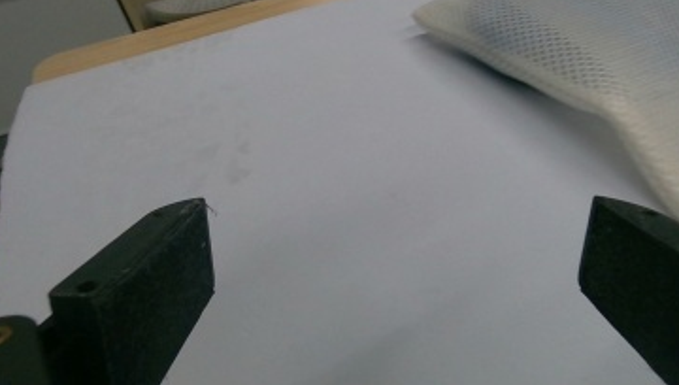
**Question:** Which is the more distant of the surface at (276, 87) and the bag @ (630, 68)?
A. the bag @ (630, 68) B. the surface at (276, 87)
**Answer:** B

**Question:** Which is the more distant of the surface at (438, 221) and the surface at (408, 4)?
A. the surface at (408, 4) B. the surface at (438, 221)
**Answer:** A

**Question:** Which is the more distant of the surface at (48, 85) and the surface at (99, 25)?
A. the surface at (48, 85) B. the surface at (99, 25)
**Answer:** B

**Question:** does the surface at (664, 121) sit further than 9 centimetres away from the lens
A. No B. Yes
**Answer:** B

